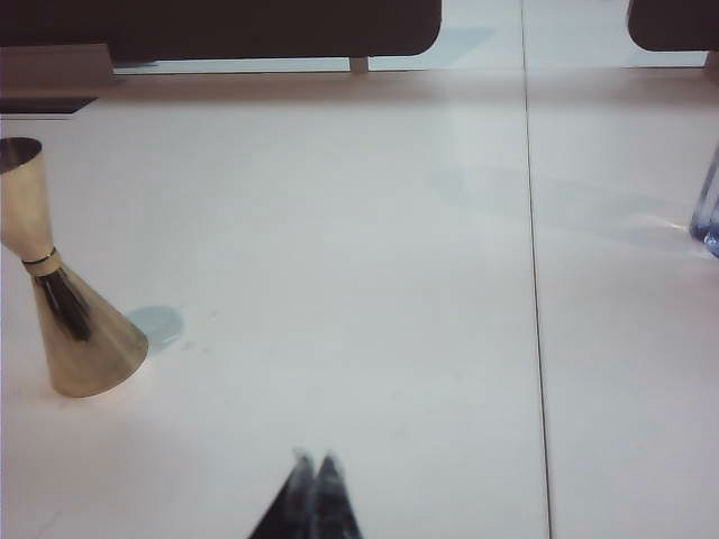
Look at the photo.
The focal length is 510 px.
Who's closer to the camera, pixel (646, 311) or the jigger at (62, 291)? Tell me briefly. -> I'd say the jigger at (62, 291).
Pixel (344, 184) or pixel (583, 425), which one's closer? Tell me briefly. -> Pixel (583, 425) is the nearer one.
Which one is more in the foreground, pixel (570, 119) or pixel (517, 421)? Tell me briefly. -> Looks like pixel (517, 421).
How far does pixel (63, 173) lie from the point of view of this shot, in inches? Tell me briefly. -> It's roughly 19.2 inches from the lens.
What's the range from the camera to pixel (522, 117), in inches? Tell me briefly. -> Estimated at 20.1 inches.
